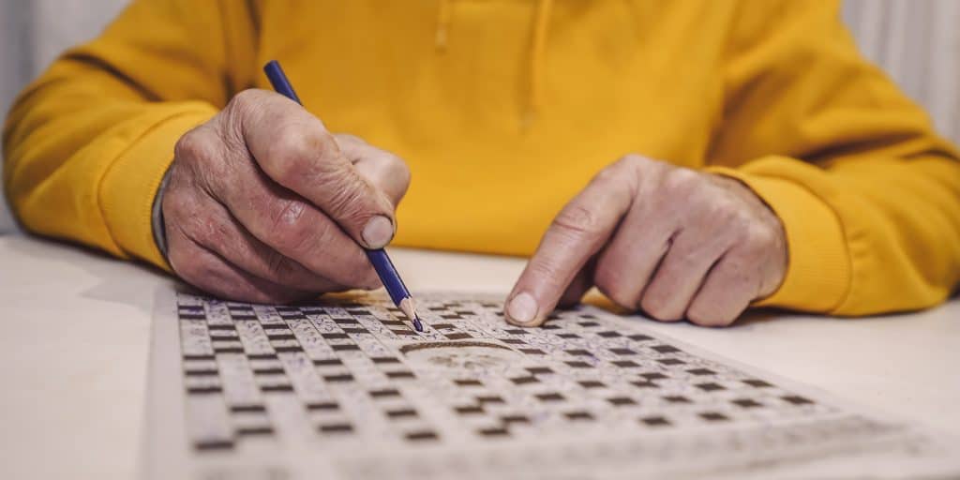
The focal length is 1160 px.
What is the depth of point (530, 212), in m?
0.84
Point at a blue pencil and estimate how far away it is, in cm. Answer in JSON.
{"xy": [372, 254], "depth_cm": 57.5}
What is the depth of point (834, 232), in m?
0.69
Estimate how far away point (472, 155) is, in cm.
85.9
